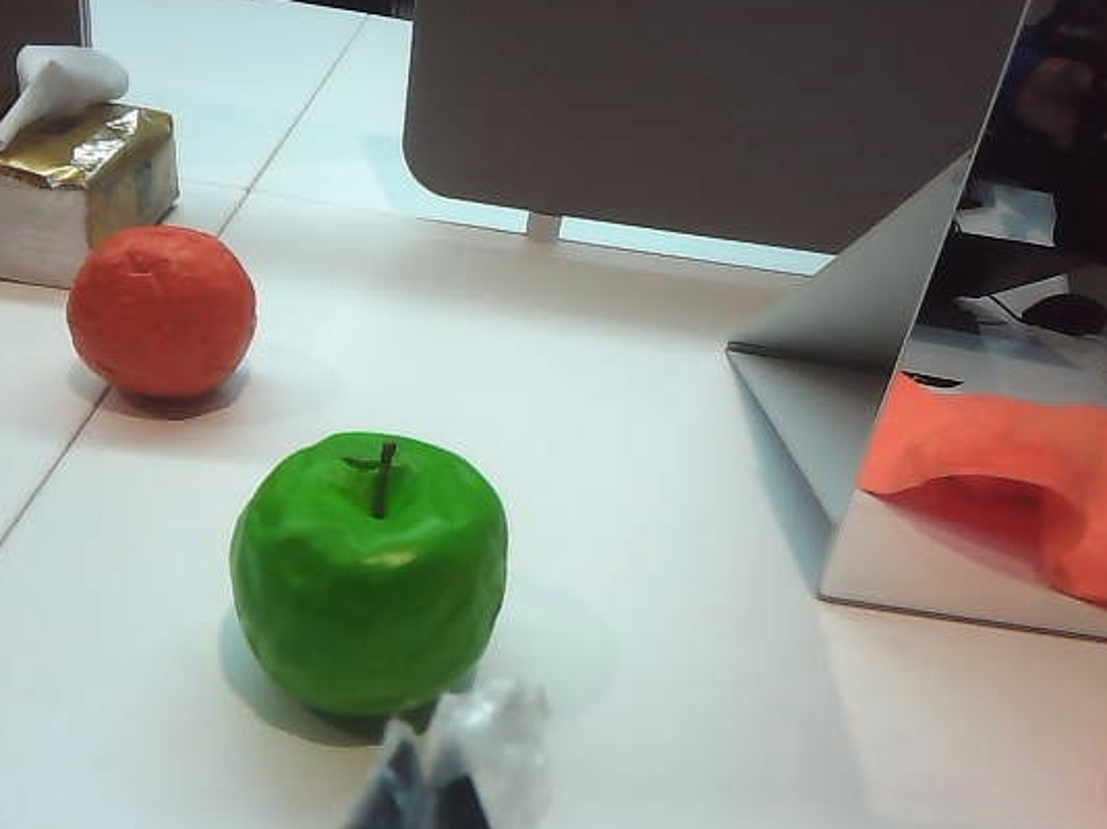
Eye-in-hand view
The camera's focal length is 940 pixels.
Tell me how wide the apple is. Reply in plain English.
The apple has a width of 8 cm.
